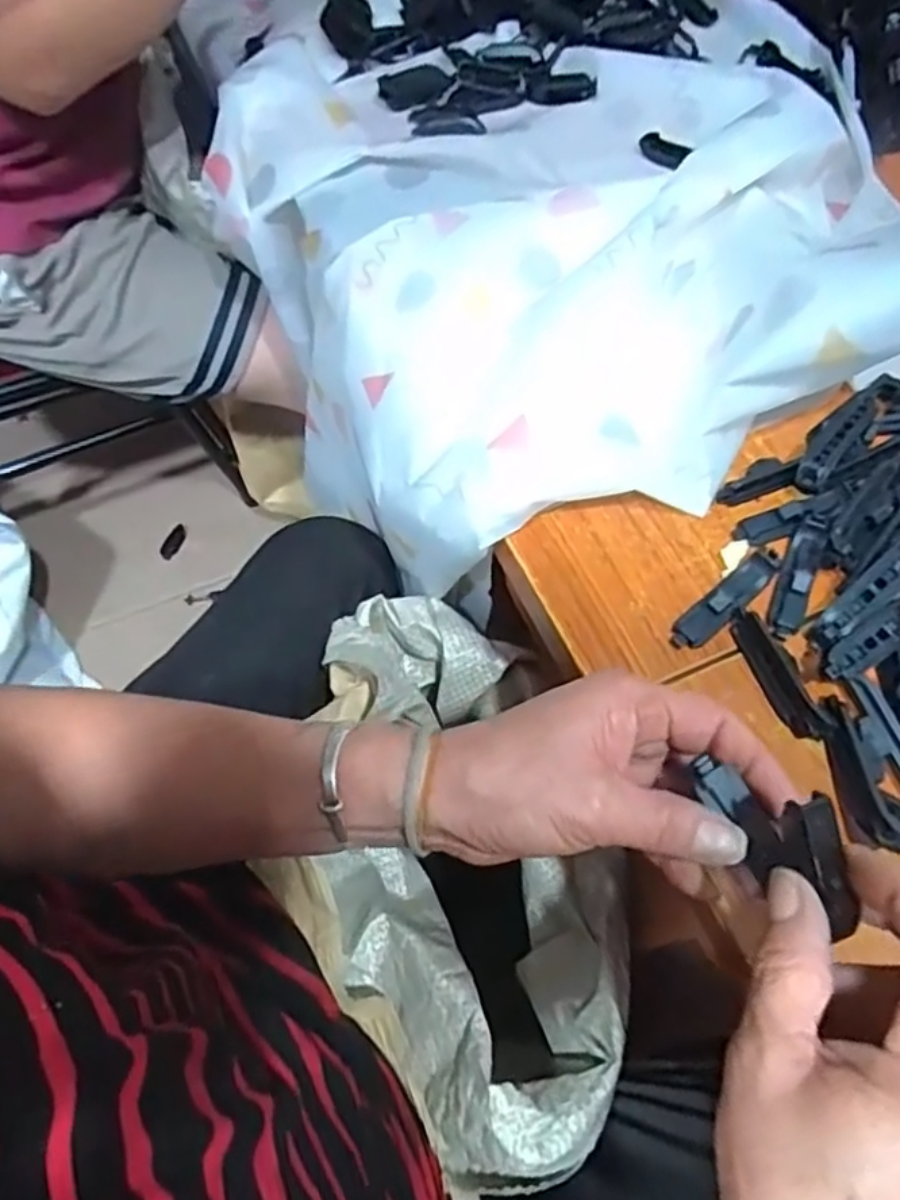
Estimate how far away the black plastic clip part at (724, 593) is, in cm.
42.2
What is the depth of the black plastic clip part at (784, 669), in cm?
40.3
